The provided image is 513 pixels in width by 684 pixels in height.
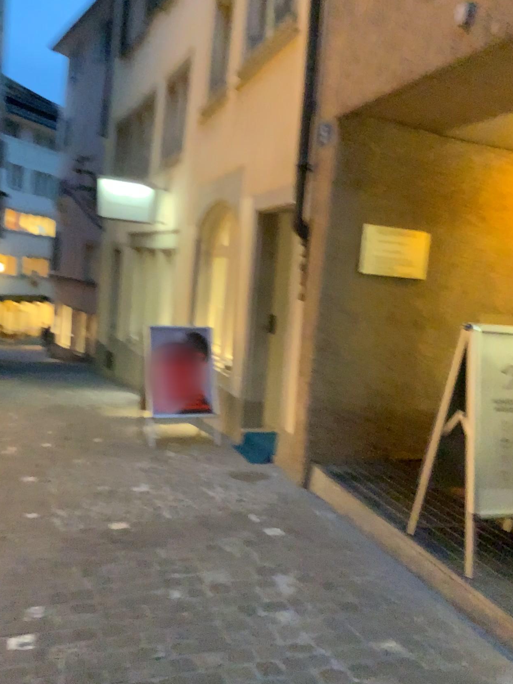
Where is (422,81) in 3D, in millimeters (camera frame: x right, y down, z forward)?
(870, -1368, 3452)

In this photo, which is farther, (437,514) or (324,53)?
(324,53)

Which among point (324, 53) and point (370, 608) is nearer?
point (370, 608)

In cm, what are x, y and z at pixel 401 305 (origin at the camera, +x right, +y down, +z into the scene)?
(103, -26, 470)

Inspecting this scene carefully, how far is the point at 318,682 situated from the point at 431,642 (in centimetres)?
57

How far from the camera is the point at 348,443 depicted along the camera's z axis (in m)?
4.68

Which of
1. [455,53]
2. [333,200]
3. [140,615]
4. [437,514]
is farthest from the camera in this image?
[333,200]

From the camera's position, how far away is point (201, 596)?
9.39ft

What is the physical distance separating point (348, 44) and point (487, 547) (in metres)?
3.18

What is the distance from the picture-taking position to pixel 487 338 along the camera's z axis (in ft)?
9.96

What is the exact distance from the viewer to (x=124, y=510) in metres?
3.93

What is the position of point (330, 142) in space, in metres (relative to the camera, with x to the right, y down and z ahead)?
(0.49, -1.33, 4.37)

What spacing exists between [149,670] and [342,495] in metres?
2.18

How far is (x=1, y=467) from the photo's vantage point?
4.67 meters

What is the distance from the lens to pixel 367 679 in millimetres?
2315

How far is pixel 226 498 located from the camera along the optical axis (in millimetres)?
4243

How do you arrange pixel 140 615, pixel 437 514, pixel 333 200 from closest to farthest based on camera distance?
1. pixel 140 615
2. pixel 437 514
3. pixel 333 200

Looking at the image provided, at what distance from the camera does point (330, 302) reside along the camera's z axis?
444cm

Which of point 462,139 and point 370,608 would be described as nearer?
point 370,608

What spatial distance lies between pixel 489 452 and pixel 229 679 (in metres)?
1.59

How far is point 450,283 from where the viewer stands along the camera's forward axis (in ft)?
15.9

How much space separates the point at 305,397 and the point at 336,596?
67.5 inches

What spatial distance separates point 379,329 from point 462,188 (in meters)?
1.22
